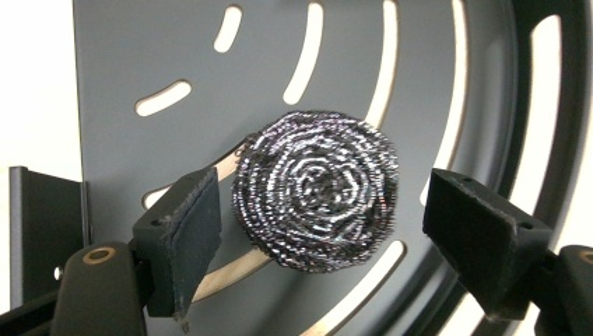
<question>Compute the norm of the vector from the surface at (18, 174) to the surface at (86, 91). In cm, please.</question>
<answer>5.7 centimetres</answer>
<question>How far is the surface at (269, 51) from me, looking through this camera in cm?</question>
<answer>14.6 centimetres</answer>
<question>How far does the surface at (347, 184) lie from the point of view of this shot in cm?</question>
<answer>9.7 centimetres</answer>
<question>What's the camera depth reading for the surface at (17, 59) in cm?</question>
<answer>12.9 centimetres</answer>
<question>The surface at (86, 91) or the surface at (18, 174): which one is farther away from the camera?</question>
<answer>the surface at (86, 91)</answer>
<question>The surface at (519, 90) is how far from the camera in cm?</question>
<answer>16.0 centimetres</answer>
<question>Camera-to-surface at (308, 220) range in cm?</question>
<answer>9.5 centimetres</answer>
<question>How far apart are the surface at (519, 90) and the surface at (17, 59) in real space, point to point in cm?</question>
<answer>24.0 centimetres</answer>
